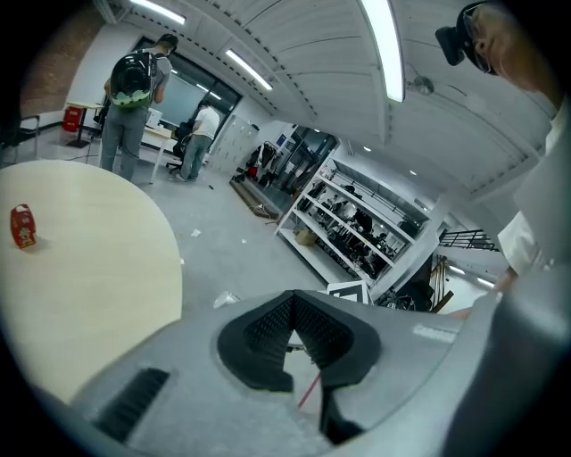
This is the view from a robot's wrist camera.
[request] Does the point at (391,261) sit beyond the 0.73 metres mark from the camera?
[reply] Yes
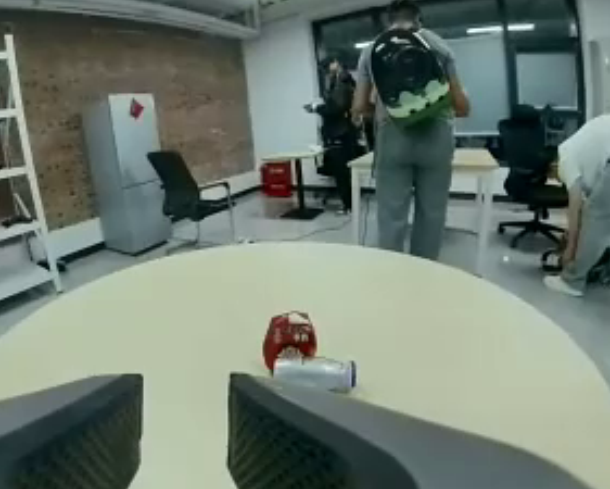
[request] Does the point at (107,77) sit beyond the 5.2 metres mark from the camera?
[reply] No
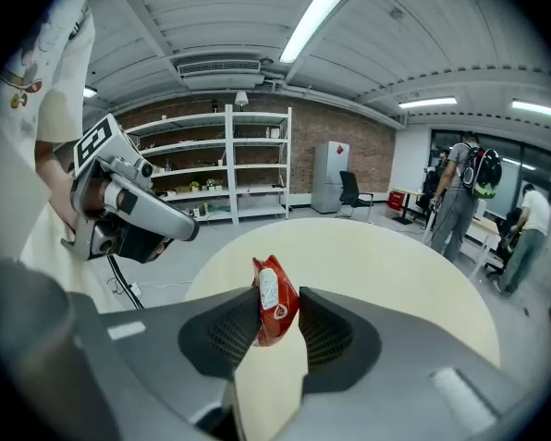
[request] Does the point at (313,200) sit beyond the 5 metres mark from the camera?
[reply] No
